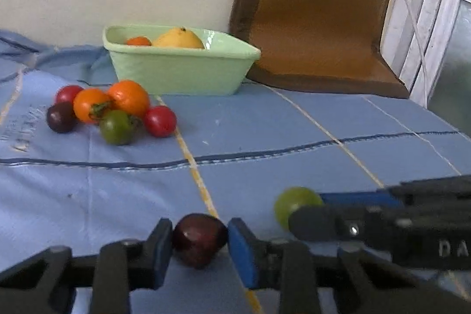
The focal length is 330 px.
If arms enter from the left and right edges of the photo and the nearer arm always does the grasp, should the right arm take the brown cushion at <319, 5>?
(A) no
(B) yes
(B) yes
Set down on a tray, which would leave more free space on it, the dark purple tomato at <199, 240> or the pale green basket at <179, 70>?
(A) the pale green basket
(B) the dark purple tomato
(B) the dark purple tomato
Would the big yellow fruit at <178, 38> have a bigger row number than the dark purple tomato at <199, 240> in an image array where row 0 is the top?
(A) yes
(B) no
(B) no
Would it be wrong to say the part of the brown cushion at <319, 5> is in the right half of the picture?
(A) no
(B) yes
(A) no
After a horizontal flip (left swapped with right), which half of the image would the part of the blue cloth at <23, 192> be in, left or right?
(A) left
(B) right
(B) right
